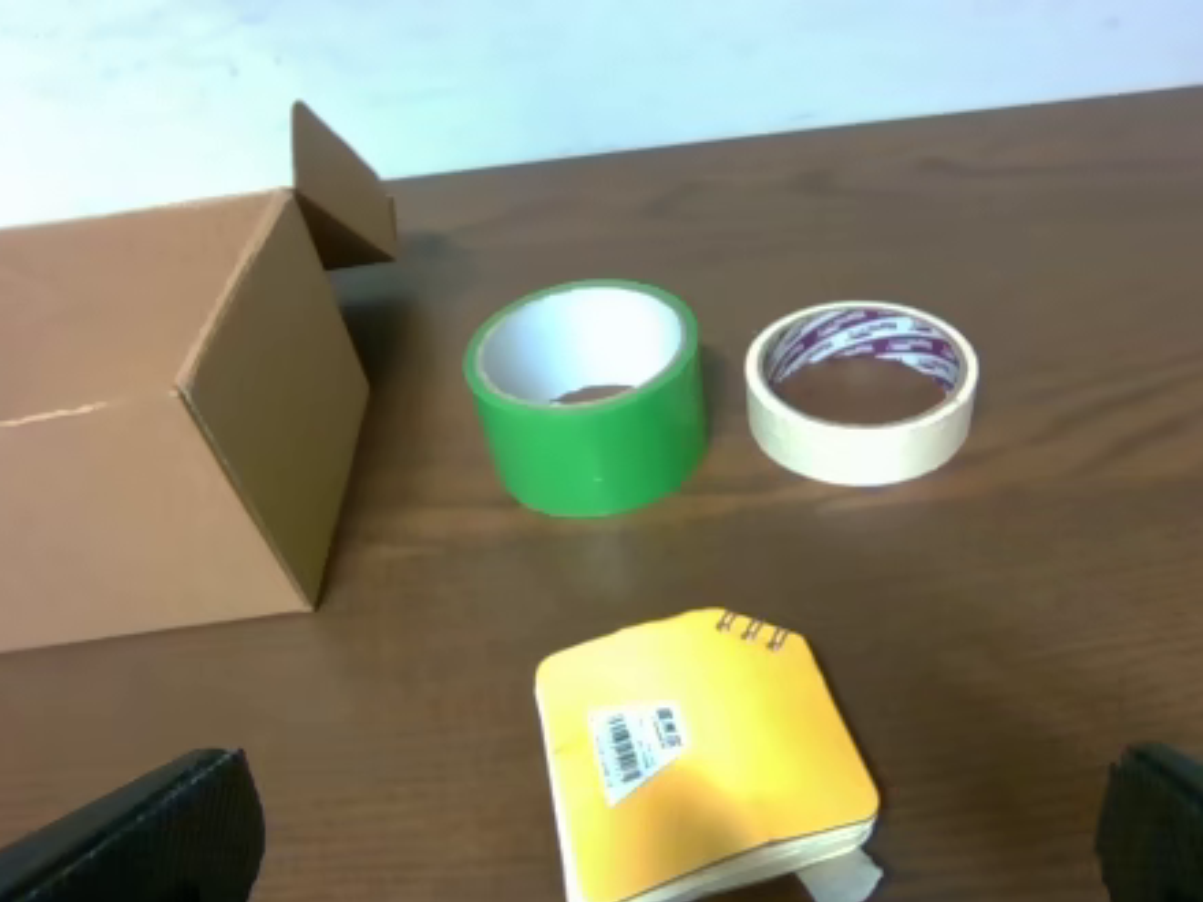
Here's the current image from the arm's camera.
For the yellow notepad at pixel 714,788, the width is 7.9 centimetres.
